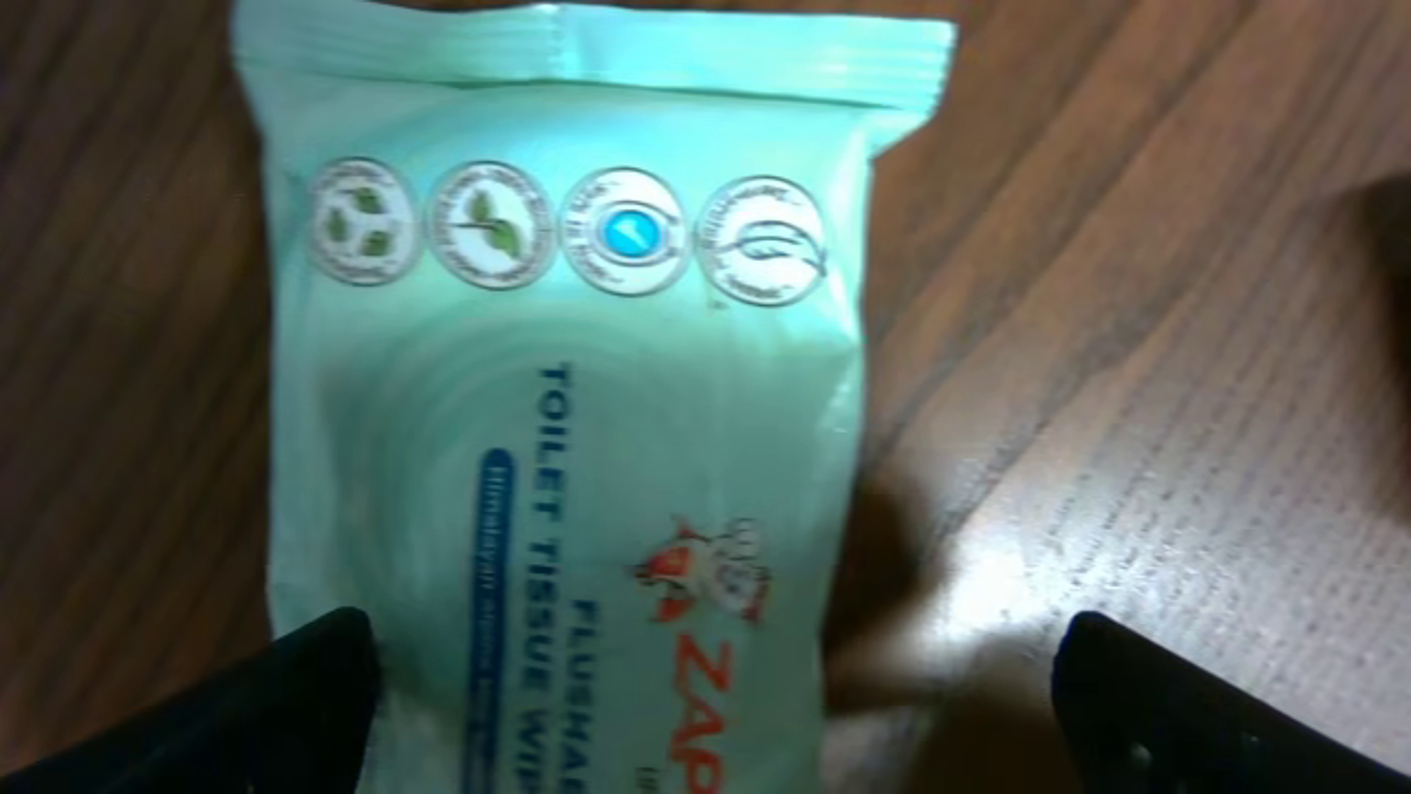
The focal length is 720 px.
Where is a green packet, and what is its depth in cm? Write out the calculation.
Position in the image: (464, 475)
Edge pixels: (275, 394), (861, 406)
Size in pixels = sqrt((861 - 275)**2 + (406 - 394)**2) = 586 px
True size ~ 7.4 cm
Depth = focal length * true size / size in pixels = 720 * 7.4 / 586 = 9.1 cm
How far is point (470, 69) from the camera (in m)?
0.090
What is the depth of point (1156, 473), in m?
0.115
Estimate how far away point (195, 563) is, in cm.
10.4
